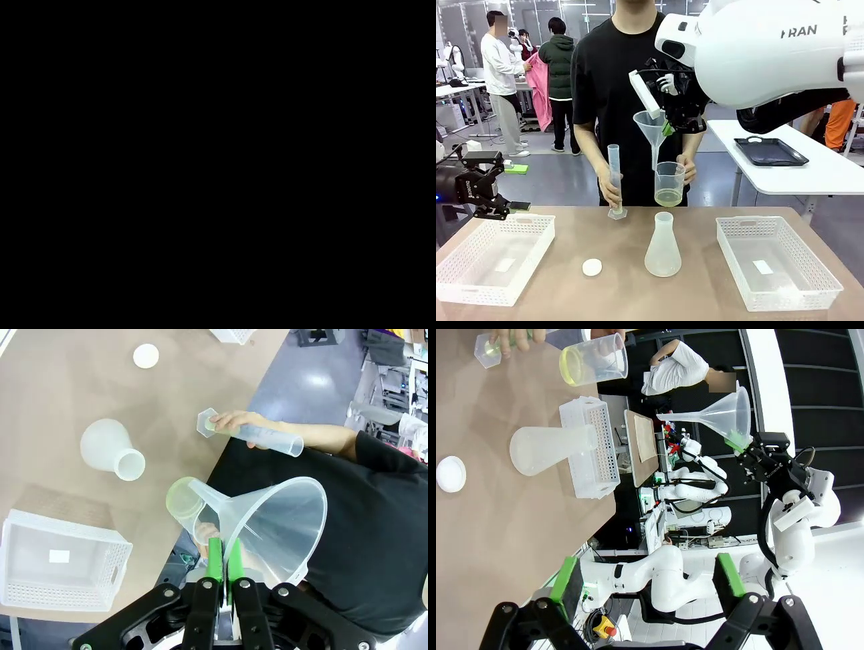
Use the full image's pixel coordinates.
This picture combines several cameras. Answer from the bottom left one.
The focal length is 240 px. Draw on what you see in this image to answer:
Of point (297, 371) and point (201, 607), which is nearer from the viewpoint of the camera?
point (201, 607)

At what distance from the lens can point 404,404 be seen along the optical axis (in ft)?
11.689

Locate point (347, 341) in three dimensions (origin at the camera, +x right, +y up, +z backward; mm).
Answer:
(1783, 2036, -2457)

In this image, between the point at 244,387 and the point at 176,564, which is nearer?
the point at 244,387

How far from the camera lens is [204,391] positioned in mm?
558

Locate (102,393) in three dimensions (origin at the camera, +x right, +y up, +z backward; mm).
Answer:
(-220, 195, -411)

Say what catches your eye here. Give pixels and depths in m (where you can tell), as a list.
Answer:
- beaker [182, 500]
- funnel [280, 520]: 0.187 m

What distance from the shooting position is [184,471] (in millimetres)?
616

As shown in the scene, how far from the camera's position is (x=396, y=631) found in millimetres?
363

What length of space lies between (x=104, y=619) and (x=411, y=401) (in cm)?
468.4

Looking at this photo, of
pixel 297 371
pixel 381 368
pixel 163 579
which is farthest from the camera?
pixel 381 368

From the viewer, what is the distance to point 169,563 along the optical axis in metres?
1.388

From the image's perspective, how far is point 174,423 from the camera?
0.542 m

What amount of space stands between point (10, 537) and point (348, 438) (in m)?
0.834

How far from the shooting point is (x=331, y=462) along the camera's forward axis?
0.511 metres

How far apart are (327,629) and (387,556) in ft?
1.469

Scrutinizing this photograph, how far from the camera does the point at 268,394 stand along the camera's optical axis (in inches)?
75.03

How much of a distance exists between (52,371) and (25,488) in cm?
23.1
